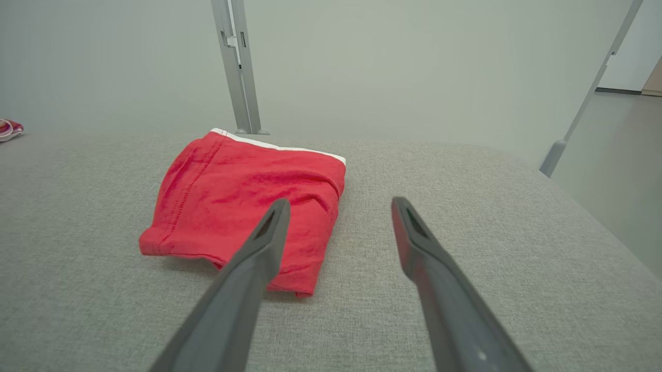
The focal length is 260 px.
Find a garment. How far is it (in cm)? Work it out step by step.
Pixel: (233, 172)
Edge pixels: (162, 182), (331, 230)
Size in pixels = sqrt((331 - 162)^2 + (230 - 182)^2) = 176 px
Physical size: about 15.3 cm
Depth = focal length * physical size / size in pixels = 260 * 15.3 / 176 = 22.6 cm
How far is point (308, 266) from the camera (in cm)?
18.5
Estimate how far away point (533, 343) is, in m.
0.173
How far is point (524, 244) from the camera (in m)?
0.245
